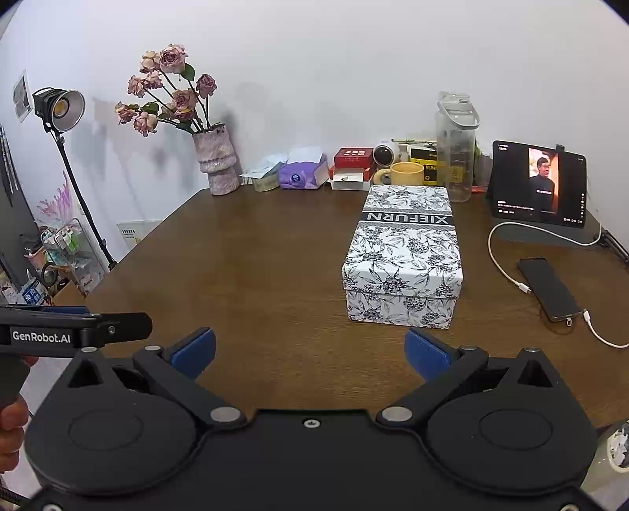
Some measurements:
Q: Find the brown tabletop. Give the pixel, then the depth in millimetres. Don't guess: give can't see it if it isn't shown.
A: column 244, row 275, 543mm
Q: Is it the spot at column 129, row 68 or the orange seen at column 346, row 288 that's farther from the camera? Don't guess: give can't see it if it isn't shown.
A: can't see it
